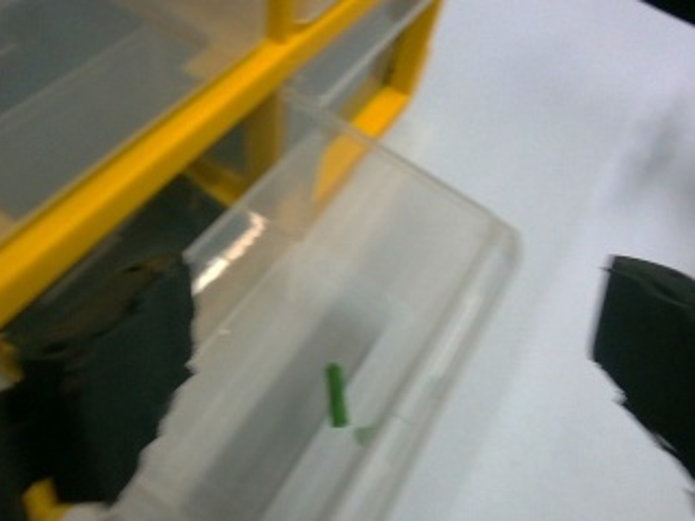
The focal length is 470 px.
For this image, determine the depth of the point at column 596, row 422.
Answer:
23.0 centimetres
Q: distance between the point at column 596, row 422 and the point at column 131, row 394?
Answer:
23.2 centimetres
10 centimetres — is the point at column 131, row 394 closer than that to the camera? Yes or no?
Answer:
Yes
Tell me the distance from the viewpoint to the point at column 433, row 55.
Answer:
34.7 centimetres
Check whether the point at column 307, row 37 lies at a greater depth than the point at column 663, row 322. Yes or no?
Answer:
Yes
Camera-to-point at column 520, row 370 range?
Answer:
23.7 centimetres
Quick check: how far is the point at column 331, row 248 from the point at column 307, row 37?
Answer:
11.9 centimetres
